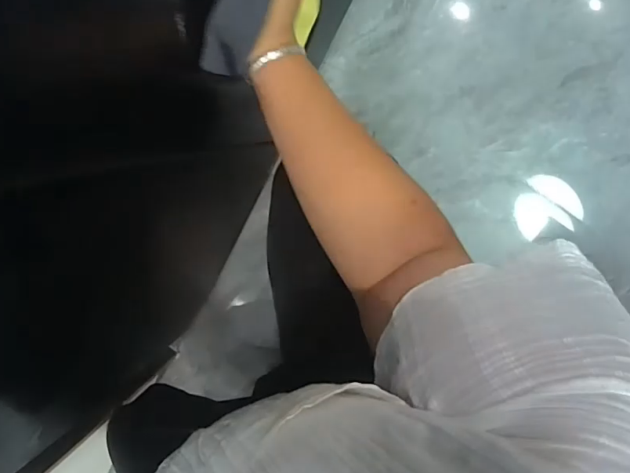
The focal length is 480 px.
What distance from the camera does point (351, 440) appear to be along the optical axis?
21.5 cm

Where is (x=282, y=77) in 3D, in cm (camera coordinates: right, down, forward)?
(-2.2, -12.9, 38.0)

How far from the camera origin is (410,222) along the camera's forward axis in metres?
0.36

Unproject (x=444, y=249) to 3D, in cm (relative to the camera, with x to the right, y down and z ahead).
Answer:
(10.1, 0.9, 36.4)

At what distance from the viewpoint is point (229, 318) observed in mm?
923

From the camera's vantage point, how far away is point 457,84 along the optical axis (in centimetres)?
76.2

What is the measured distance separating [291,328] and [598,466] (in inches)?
16.56

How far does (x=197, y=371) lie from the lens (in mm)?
967

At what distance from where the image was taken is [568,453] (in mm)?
159

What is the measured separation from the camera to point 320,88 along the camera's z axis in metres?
0.38

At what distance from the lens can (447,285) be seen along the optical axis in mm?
302

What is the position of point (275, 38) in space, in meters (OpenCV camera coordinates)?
(-0.026, -0.161, 0.372)

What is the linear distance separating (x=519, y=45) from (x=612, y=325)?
64.8 cm

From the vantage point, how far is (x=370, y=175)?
36.3cm
